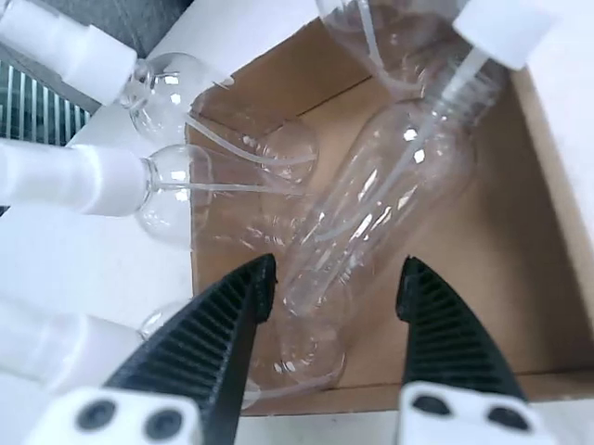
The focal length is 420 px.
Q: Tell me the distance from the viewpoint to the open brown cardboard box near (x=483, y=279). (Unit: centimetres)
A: 17.2
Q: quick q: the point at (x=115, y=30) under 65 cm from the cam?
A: Yes.
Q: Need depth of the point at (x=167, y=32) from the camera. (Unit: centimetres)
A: 36.6
